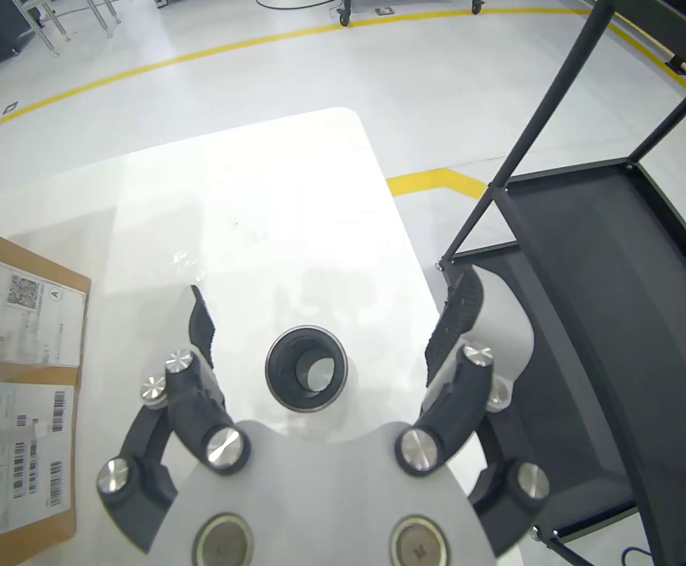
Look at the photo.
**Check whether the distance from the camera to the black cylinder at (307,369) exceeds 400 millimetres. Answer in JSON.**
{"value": false}

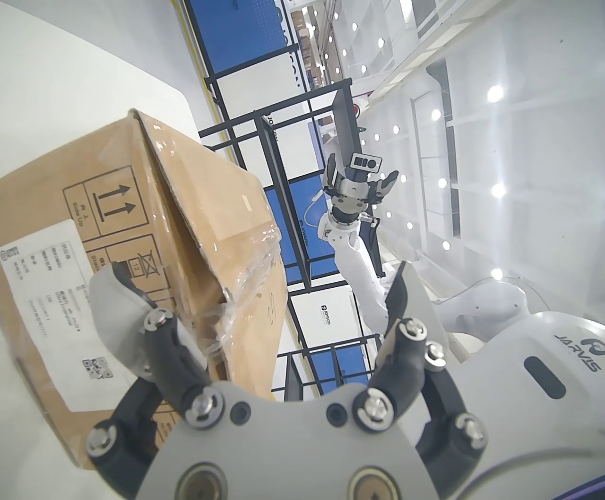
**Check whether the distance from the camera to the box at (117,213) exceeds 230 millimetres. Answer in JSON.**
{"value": false}

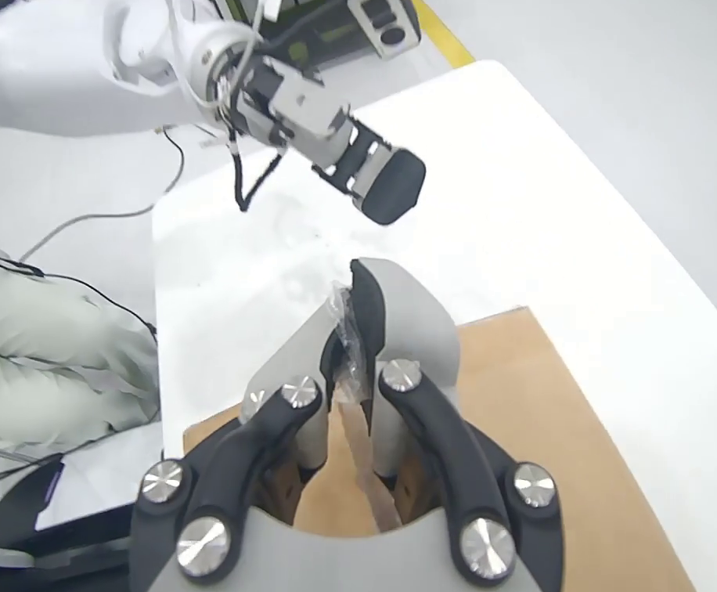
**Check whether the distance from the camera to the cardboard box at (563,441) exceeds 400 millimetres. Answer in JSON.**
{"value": false}

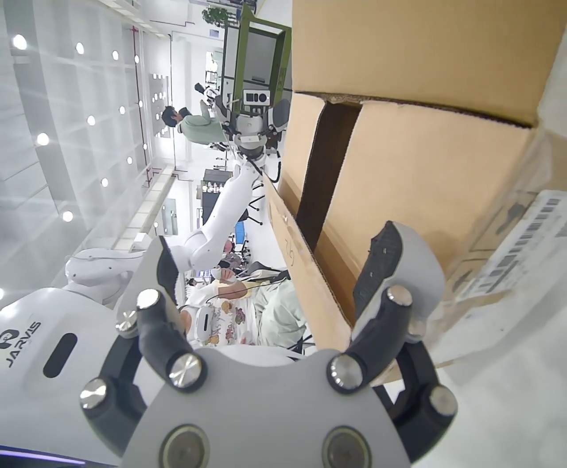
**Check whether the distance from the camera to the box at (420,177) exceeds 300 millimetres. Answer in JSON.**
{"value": false}

